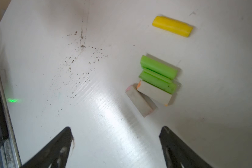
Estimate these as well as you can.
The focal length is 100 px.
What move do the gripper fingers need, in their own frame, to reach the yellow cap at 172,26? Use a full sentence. In gripper coordinates, the offset from the fingertips to the yellow cap at 172,26 is 66mm to the right, 81mm up and 64mm forward.
